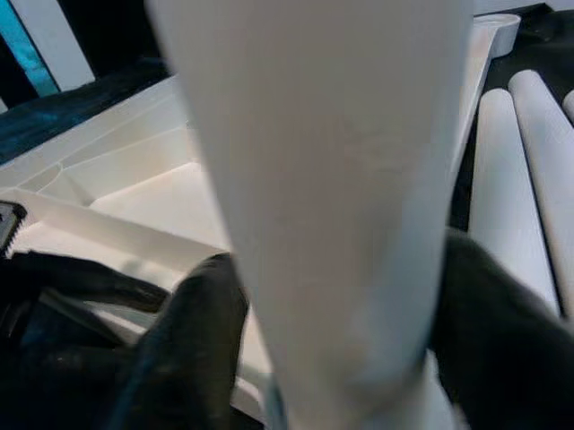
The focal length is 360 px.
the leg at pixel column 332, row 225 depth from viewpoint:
2.2 inches
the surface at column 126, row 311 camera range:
6.9 inches
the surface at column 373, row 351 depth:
2.6 inches
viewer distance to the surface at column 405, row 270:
2.4 inches
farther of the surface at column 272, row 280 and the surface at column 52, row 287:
the surface at column 52, row 287
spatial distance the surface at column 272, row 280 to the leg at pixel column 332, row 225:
0.6 inches
